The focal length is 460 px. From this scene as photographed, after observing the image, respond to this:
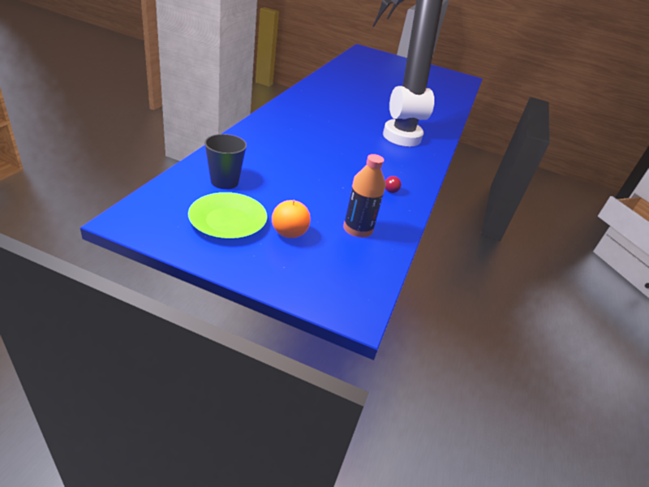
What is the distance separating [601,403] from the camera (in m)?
1.620

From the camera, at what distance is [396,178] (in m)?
1.077

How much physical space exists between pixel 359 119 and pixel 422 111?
21.7 cm

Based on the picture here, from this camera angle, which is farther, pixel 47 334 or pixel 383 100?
pixel 383 100

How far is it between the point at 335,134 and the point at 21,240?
52.62 inches

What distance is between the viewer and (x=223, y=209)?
938 mm

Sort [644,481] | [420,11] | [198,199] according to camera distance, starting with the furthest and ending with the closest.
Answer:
[644,481]
[420,11]
[198,199]

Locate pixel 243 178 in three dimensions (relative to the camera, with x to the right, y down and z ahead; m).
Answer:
(-0.182, -0.148, 1.048)

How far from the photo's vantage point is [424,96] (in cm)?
124.9

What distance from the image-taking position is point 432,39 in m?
1.190

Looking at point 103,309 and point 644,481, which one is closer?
point 103,309

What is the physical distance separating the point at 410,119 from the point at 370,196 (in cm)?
49.5

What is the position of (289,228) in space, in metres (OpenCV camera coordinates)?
(-0.066, -0.028, 0.863)

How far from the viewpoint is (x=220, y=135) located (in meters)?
0.992

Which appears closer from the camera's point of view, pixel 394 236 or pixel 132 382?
pixel 132 382

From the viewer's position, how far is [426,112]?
4.151 feet

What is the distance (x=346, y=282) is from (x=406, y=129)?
0.637 meters

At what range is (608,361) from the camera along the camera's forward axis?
70.20 inches

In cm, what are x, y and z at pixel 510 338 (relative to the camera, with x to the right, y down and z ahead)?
(72.1, 36.9, 179.7)

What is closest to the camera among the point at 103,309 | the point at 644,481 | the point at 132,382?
the point at 103,309

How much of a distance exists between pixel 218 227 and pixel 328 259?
219 millimetres

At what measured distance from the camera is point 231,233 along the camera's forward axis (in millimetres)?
878

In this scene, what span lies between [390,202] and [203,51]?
1.398 meters
